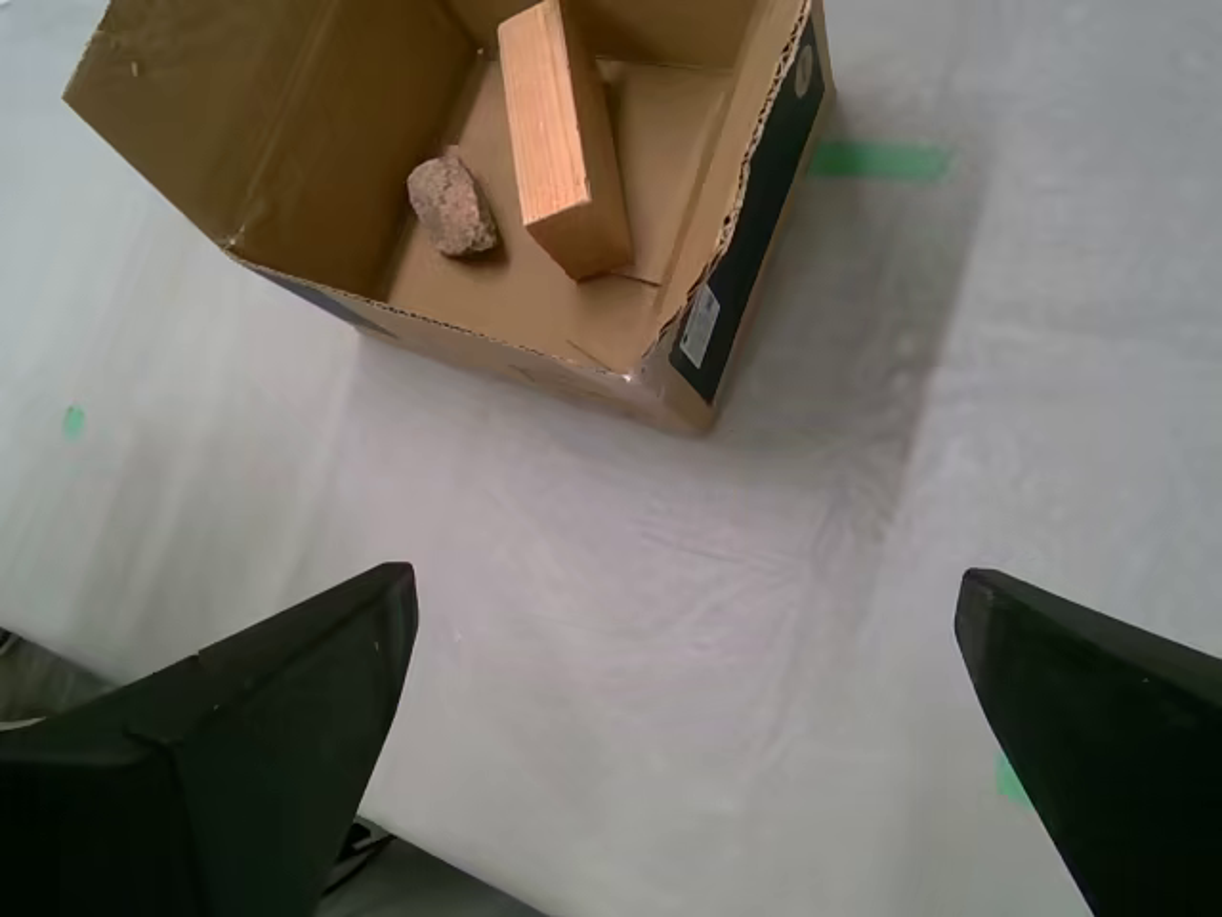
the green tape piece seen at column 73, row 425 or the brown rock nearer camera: The brown rock
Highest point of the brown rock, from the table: 3.4 centimetres
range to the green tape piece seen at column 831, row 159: 37.9 centimetres
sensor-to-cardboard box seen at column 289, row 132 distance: 37.2 centimetres
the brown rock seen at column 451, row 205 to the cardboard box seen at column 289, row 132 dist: 8.7 centimetres
